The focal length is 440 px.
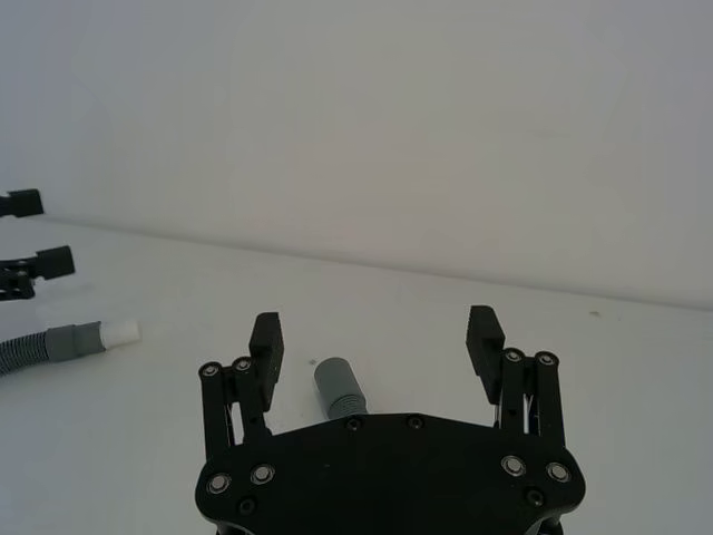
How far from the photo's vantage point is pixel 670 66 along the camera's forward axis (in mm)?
289

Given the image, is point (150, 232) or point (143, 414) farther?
point (150, 232)

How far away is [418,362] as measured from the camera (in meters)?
0.327

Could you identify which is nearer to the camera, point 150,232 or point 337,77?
point 337,77

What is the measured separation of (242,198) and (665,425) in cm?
38.7

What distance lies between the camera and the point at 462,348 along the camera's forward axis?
341 mm

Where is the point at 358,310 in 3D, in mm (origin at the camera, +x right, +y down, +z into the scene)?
(0, 37, 380)

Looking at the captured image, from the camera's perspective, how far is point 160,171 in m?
0.444

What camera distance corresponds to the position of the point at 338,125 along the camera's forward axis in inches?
14.57

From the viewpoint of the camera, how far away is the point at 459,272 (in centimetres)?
41.9

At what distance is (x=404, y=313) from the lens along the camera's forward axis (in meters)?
0.378

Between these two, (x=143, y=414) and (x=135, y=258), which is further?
(x=135, y=258)

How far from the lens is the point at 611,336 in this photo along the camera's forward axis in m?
0.342

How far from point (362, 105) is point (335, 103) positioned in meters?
0.023

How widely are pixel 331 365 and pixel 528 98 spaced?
239 mm

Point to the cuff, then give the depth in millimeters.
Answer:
[337,387], 264 millimeters

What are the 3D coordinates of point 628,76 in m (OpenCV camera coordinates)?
(0.186, -0.131, 0.298)

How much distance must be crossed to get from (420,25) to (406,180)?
121 mm
